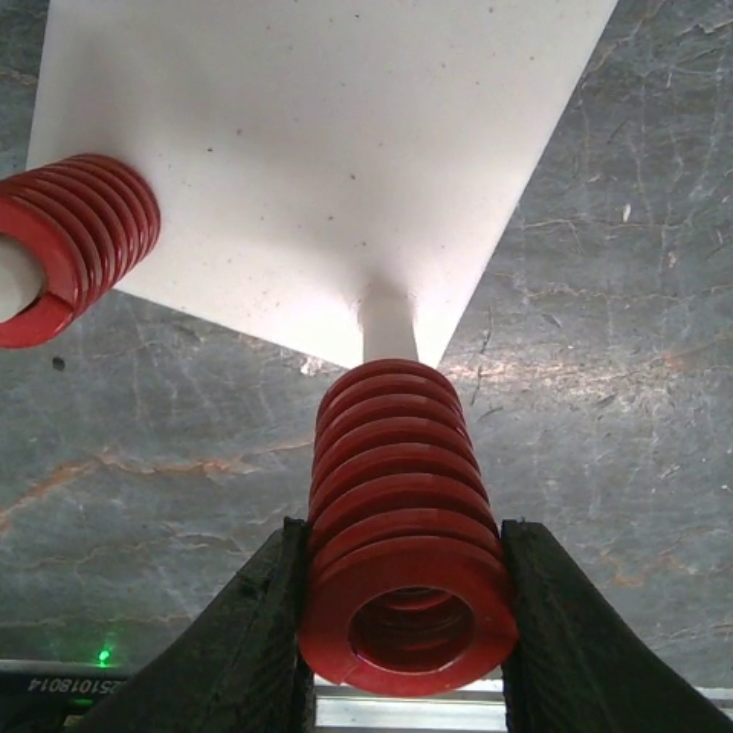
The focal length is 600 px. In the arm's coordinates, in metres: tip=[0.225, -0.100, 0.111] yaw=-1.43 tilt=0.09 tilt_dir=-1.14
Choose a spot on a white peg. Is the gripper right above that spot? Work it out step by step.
White peg: at (385, 321)
Spot straight below the gripper: (421, 582)
Error right in the image ≈ -0.003 m
Error up in the image ≈ 0.016 m
Image right, in the arm's axes = (cos(yaw), sin(yaw)) = (cos(-1.43), sin(-1.43)) = (0.140, -0.990)
Image up, in the arm's axes = (-sin(yaw), cos(yaw)) = (0.990, 0.140)
Move = error right × image right + error up × image up = -0.003 × (0.140, -0.990) + 0.016 × (0.990, 0.140) = (0.015, 0.005) m
Target = tip + move = (0.225, -0.100) + (0.015, 0.005) = (0.240, -0.095) m
Length of the move = √(0.015² + 0.005²) = 0.016 m
Lined up (within 0.02 m)? 0.016 < 0.02, so yes
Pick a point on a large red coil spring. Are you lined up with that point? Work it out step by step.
Large red coil spring: at (405, 504)
Spot straight below the gripper: (421, 582)
Error right in the image ≈ -0.002 m
Error up in the image ≈ 0.014 m
Image right, in the arm's axes = (cos(yaw), sin(yaw)) = (cos(-1.43), sin(-1.43)) = (0.140, -0.990)
Image up, in the arm's axes = (-sin(yaw), cos(yaw)) = (0.990, 0.140)
Move = error right × image right + error up × image up = -0.002 × (0.140, -0.990) + 0.014 × (0.990, 0.140) = (0.014, 0.004) m
Target = tip + move = (0.225, -0.100) + (0.014, 0.004) = (0.239, -0.096) m
Length of the move = √(0.014² + 0.004²) = 0.015 m
Lined up (within 0.02 m)? 0.015 < 0.02, so yes
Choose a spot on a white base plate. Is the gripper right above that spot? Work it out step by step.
White base plate: at (316, 138)
Spot straight below the gripper: (421, 582)
Error right in the image ≈ -0.018 m
Error up in the image ≈ 0.062 m
Image right, in the arm's axes = (cos(yaw), sin(yaw)) = (cos(-1.43), sin(-1.43)) = (0.140, -0.990)
Image up, in the arm's axes = (-sin(yaw), cos(yaw)) = (0.990, 0.140)
Move = error right × image right + error up × image up = -0.018 × (0.140, -0.990) + 0.062 × (0.990, 0.140) = (0.059, 0.026) m
Target = tip + move = (0.225, -0.100) + (0.059, 0.026) = (0.284, -0.074) m
Length of the move = √(0.059² + 0.026²) = 0.064 m
Lined up (within 0.02 m)? 0.064 ≥ 0.02, so no
